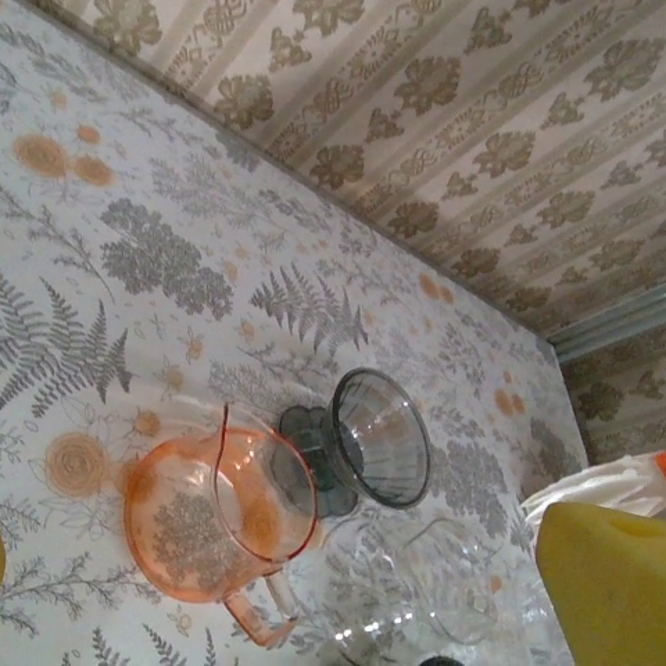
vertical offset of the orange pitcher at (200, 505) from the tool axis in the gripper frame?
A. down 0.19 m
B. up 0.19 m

A

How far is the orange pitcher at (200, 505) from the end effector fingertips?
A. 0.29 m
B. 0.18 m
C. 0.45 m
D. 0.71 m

A

